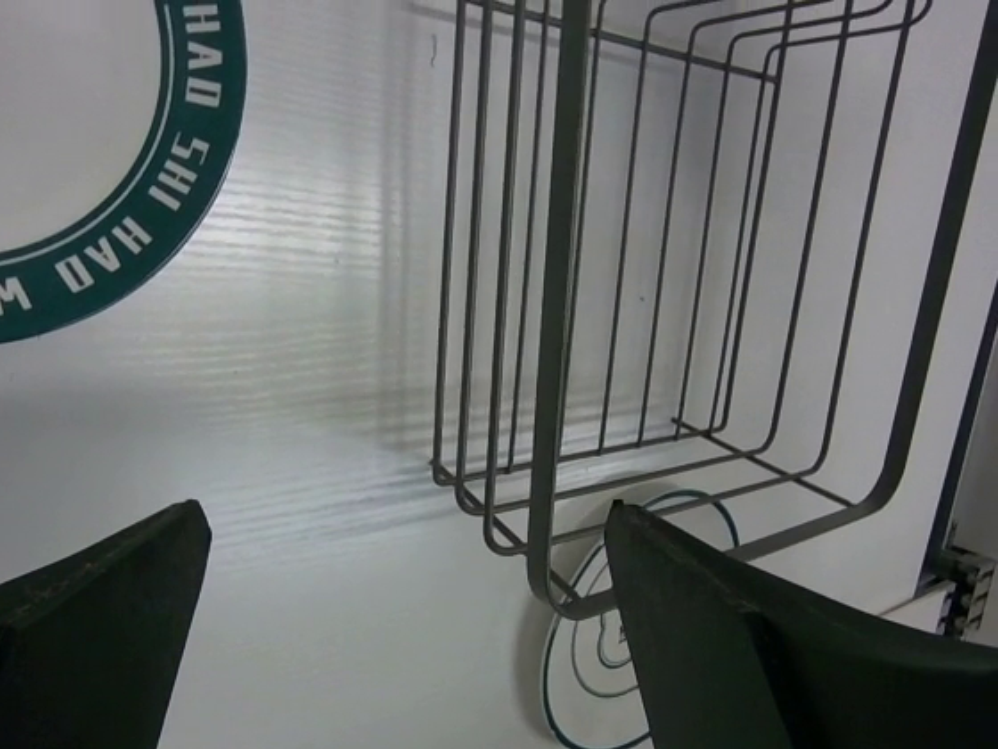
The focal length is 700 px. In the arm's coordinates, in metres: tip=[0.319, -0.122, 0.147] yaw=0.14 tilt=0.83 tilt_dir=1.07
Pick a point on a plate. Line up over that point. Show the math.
Plate: pixel (45, 143)
Where the gripper would land: (209, 405)
Gap right in the picture: about -0.045 m
Gap up in the picture: about 0.089 m
Picture right, in the arm's axes = (cos(yaw), sin(yaw)) = (cos(0.14), sin(0.14)) = (0.990, 0.140)
Picture up, in the arm's axes = (-sin(yaw), cos(yaw)) = (-0.140, 0.990)
Move = gap right * picture right + gap up * picture up = -0.045 * (0.990, 0.140) + 0.089 * (-0.140, 0.990) = (-0.057, 0.082) m
Target = tip + move = (0.319, -0.122) + (-0.057, 0.082) = (0.262, -0.040) m
Distance to move = sqrt((-0.057)^2 + 0.082^2) = 0.100 m
Lined up before the move (within 0.02 m)? 0.100 >= 0.02, so no
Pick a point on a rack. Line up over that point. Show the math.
Rack: pixel (628, 280)
Where the gripper would land: (209, 405)
Gap right in the picture: about 0.222 m
Gap up in the picture: about 0.040 m
Picture right, in the arm's axes = (cos(yaw), sin(yaw)) = (cos(0.14), sin(0.14)) = (0.990, 0.140)
Picture up, in the arm's axes = (-sin(yaw), cos(yaw)) = (-0.140, 0.990)
Move = gap right * picture right + gap up * picture up = 0.222 * (0.990, 0.140) + 0.040 * (-0.140, 0.990) = (0.214, 0.071) m
Target = tip + move = (0.319, -0.122) + (0.214, 0.071) = (0.533, -0.051) m
Distance to move = sqrt(0.214^2 + 0.071^2) = 0.225 m
Lined up before the move (within 0.02 m)? 0.225 >= 0.02, so no
